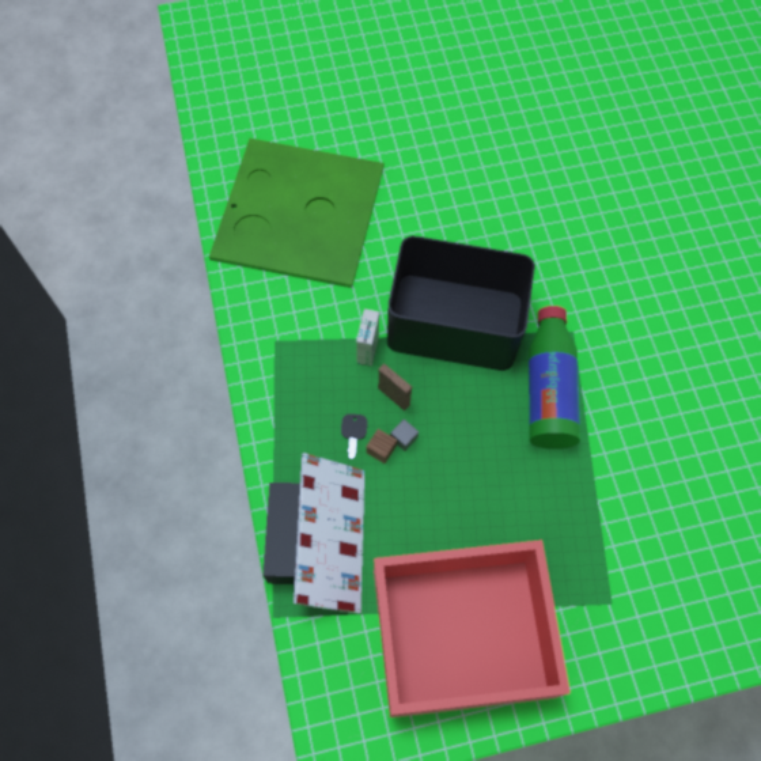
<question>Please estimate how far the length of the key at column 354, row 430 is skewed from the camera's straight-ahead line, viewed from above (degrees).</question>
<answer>3</answer>
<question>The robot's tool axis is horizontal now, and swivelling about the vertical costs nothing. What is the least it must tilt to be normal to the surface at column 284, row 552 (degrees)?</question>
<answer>90</answer>
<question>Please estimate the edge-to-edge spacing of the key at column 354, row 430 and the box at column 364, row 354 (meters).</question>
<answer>0.056</answer>
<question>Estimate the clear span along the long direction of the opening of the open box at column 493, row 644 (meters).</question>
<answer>0.136</answer>
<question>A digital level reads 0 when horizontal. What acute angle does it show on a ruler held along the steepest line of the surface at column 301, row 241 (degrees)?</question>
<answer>0</answer>
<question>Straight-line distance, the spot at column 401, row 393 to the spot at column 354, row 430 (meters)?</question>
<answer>0.065</answer>
